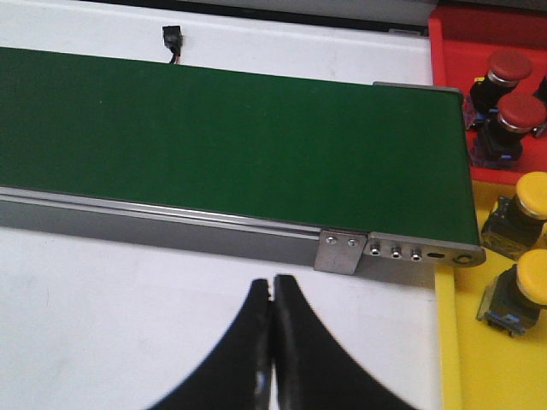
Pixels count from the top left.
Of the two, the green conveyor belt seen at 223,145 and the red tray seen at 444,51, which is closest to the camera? green conveyor belt
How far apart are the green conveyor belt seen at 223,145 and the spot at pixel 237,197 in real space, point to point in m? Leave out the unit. 0.051
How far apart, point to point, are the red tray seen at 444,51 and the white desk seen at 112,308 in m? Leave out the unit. 0.453
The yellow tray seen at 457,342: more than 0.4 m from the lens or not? no
